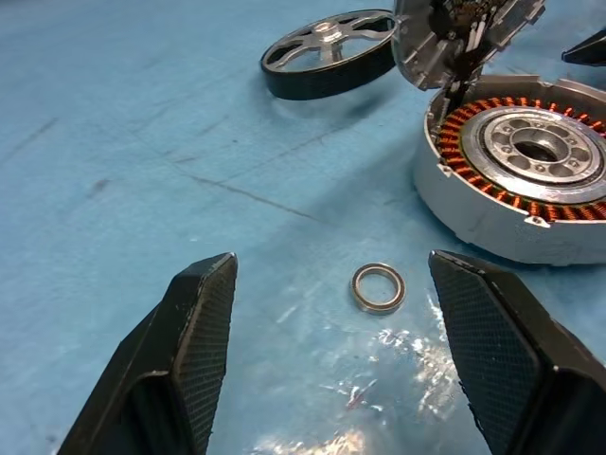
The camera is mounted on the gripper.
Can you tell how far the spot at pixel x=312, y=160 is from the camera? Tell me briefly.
Estimated at 7.3 inches.
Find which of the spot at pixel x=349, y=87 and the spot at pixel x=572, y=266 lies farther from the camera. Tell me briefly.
The spot at pixel x=349, y=87.
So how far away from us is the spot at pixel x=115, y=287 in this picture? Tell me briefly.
5.6 inches.
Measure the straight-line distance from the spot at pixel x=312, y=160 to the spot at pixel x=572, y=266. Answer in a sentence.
It's about 4.7 inches.
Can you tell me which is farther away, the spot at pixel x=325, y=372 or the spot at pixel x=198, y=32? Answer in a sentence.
The spot at pixel x=198, y=32 is the farther one.
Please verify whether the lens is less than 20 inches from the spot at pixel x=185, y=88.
Yes
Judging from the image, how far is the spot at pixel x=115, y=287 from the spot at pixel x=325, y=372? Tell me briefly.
Estimated: 3.4 inches.
